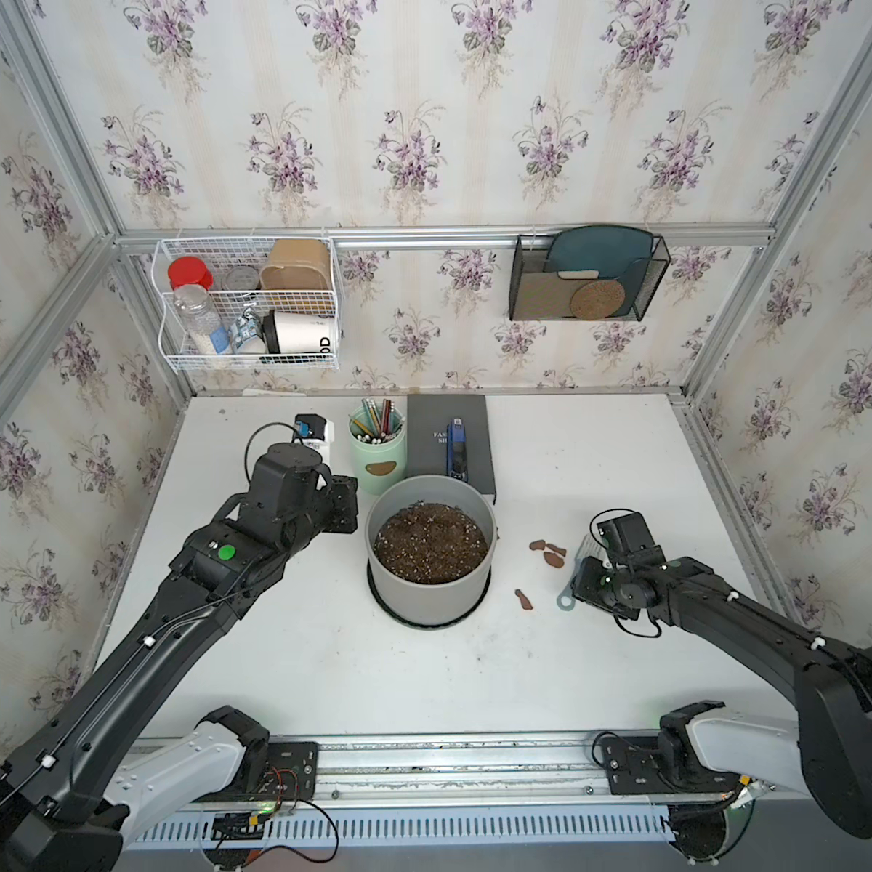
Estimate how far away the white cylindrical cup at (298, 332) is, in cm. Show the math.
True span ≈ 13.7 cm
Edges: (259, 332), (338, 332)
Span in pixels = 338 - 259 = 79 px
Focal length ≈ 530 px
Distance from the camera = focal length * true span / span in pixels = 530 * 13.7 / 79 = 91.9 cm
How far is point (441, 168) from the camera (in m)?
0.905
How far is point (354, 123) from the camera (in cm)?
84.6
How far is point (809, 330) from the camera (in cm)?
93.6
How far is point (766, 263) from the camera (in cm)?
99.9
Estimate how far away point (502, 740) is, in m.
0.781
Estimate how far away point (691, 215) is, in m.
0.961
